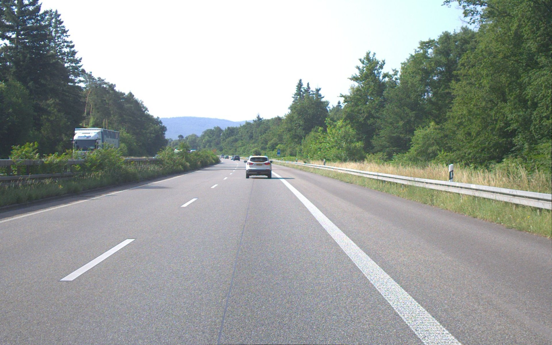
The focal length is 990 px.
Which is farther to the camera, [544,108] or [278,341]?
[544,108]

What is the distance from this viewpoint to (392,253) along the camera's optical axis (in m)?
15.2

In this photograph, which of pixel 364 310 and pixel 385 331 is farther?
pixel 364 310

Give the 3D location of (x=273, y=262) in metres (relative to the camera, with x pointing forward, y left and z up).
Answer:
(13.94, 0.00, -1.31)

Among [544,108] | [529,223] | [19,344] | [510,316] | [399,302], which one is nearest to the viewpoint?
[19,344]

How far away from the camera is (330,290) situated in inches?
430

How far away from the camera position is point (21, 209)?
84.7 ft

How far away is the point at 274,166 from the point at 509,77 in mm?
17929

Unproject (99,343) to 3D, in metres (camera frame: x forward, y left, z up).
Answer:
(7.94, 1.41, -1.40)

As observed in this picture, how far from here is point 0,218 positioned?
2254 cm

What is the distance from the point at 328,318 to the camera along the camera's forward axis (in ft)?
29.9

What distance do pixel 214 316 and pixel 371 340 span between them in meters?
1.74

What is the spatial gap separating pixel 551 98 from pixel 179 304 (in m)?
54.9

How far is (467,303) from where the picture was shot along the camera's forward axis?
10109mm

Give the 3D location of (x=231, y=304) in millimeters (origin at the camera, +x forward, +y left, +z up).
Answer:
(9901, 424, -1355)

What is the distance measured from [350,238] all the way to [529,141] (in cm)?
5108

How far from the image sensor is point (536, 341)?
8.06 metres

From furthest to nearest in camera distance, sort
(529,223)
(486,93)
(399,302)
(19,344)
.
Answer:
(486,93) > (529,223) > (399,302) > (19,344)

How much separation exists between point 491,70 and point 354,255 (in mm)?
52952

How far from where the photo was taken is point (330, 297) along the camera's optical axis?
34.5ft

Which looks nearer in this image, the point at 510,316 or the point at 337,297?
the point at 510,316

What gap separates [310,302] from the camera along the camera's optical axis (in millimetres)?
10006

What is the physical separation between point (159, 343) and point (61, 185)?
2557 centimetres
